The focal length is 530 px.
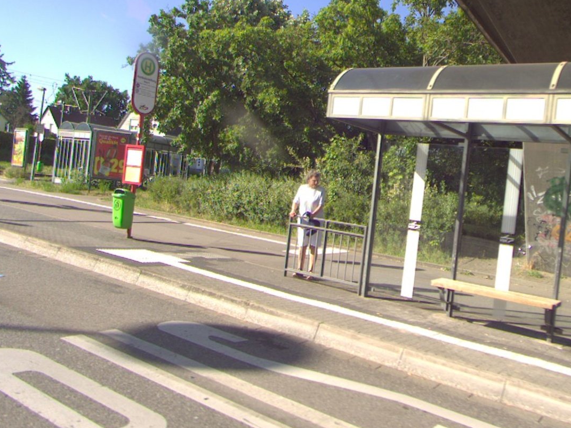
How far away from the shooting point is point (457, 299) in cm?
805

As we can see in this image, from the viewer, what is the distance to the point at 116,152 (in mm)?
23375

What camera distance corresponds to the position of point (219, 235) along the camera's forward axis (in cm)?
1359

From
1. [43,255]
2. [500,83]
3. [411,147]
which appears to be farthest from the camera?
[411,147]

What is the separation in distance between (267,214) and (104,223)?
177 inches

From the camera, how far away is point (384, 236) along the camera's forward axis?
13.2m

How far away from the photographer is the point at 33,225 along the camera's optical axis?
452 inches

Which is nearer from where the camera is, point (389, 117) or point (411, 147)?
point (389, 117)

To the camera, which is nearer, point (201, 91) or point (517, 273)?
point (517, 273)

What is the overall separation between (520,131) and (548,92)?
1.55 m

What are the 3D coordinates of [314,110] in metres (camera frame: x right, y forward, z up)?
(0.99, 17.63, 3.36)

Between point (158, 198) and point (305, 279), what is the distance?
12.1 metres

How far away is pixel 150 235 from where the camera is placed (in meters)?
12.1

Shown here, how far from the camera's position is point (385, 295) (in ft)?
25.4

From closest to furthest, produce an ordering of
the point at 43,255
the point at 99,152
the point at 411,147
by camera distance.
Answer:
the point at 43,255
the point at 411,147
the point at 99,152

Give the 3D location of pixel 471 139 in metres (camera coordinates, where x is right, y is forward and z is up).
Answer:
(2.39, 6.48, 0.93)

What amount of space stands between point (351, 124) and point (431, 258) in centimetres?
650

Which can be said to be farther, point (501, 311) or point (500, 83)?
point (501, 311)

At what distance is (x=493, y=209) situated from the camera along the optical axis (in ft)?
44.5

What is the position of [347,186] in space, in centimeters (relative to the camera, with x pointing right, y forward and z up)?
(178, 1483, 74)

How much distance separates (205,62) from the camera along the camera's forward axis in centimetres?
1836

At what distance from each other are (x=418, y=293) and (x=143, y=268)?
4033 millimetres

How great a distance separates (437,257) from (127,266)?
24.1ft
